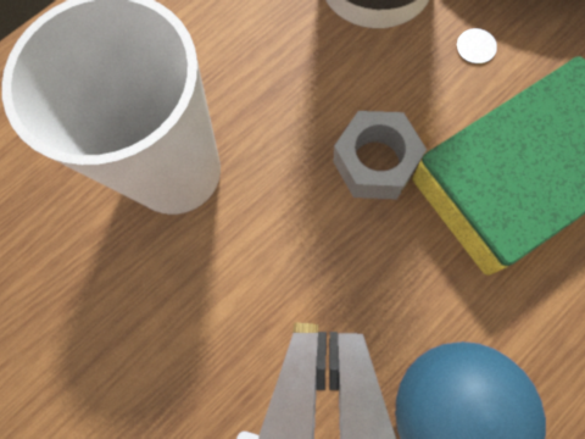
Which of these two is further from the camera: the ball seen at (468, 396), the nut seen at (383, 133)?
the nut

Please compute the straight-line distance between the nut seen at (383, 133) and the cup seen at (116, 100).
about 12.9 centimetres

Which of these is closer to the viewer: the cup seen at (116, 100) or the coin seen at (475, 46)?
the cup

Does the sponge seen at (536, 165) sit beyond the 53 centimetres mark from the camera? (yes/no)
no

From where this photo was taken, how far away is the point at (326, 55)?
about 27.2 centimetres

Work out how far the point at (3, 274) is from the camera's viewpoint.
about 24.8 centimetres

